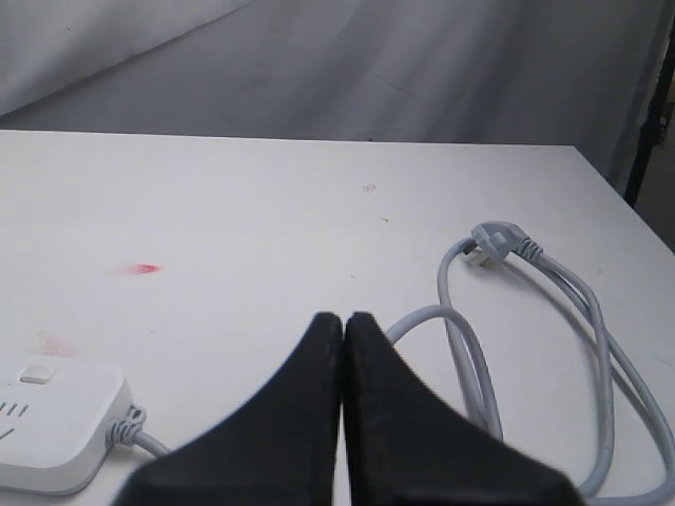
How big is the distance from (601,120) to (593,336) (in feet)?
2.30

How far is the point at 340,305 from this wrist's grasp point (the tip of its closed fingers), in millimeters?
291

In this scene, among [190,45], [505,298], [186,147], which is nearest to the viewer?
[505,298]

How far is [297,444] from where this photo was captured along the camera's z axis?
0.209 feet

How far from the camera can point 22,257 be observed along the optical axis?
1.471 ft

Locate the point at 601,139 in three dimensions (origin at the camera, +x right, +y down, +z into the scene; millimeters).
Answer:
(496, -173, 978)

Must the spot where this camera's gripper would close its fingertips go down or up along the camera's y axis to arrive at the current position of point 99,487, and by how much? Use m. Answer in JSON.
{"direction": "down", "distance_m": 0.101}

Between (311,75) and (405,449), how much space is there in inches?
35.67

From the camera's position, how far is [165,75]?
0.91 metres

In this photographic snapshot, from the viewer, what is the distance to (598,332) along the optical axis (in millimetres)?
374

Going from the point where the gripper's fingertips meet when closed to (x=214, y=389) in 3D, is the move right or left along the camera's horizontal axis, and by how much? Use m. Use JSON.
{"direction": "left", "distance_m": 0.079}

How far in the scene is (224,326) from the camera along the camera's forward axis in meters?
0.39

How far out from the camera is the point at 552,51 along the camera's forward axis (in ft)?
2.94

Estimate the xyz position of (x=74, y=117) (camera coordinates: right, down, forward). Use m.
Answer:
(-0.469, -0.207, 0.943)

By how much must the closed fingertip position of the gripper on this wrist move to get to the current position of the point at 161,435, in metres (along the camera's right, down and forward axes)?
(-0.103, 0.085, 0.186)

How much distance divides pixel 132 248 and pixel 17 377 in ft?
0.58

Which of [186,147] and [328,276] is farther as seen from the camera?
[186,147]

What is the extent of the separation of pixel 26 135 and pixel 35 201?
19.5 centimetres

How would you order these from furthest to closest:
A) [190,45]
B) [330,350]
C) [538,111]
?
[538,111], [190,45], [330,350]

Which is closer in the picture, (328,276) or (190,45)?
(328,276)

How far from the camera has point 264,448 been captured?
2.46 inches

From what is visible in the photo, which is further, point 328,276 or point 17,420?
point 328,276

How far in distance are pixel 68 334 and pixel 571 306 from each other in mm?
381

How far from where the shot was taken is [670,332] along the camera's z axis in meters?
0.40

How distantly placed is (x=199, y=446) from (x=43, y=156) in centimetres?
65.6

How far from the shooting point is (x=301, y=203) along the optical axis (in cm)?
54.5

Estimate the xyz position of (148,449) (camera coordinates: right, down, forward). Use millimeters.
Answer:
(-104, 120, 291)
